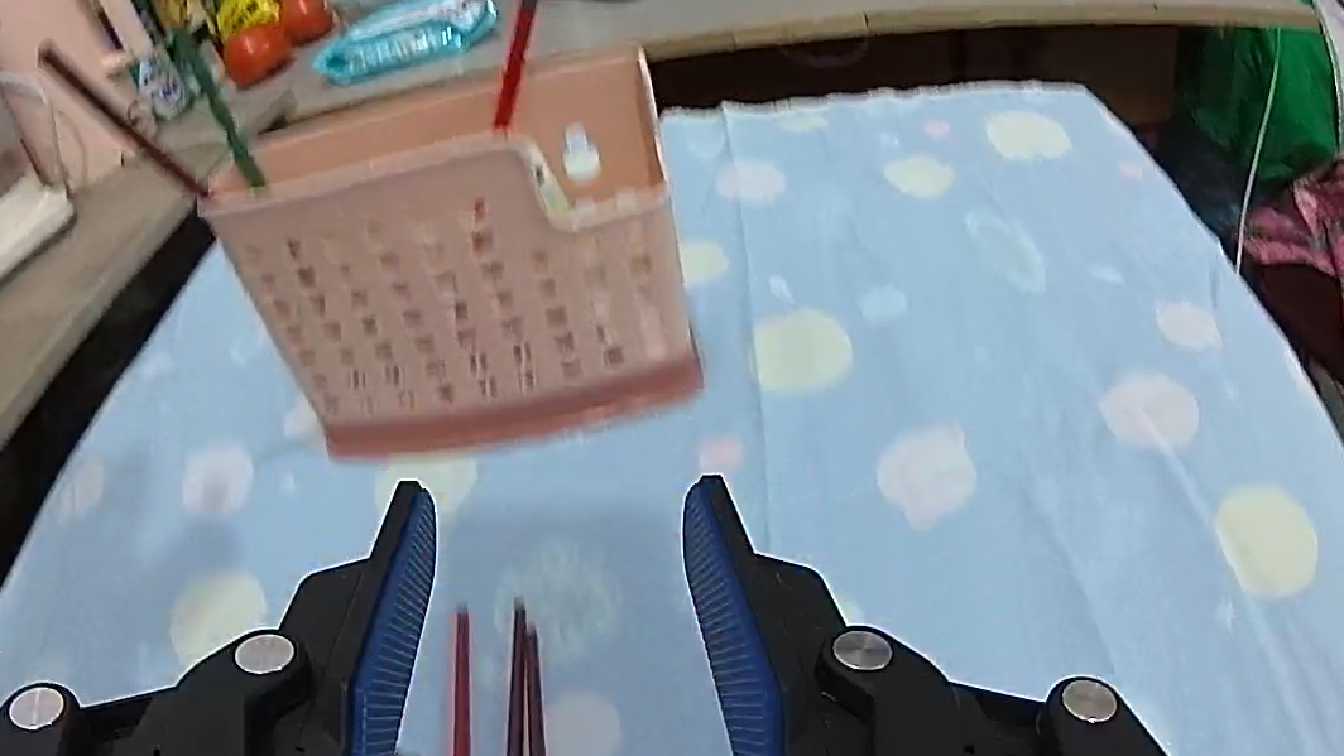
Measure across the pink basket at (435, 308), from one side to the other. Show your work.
True size ≈ 16.1 cm
Edge pixels: (414, 93), (497, 441)
Size in the image = √((497 − 414)² + (441 − 93)²) = 358 px
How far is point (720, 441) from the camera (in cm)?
32.8
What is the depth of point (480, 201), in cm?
28.7
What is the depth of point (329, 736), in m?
0.07
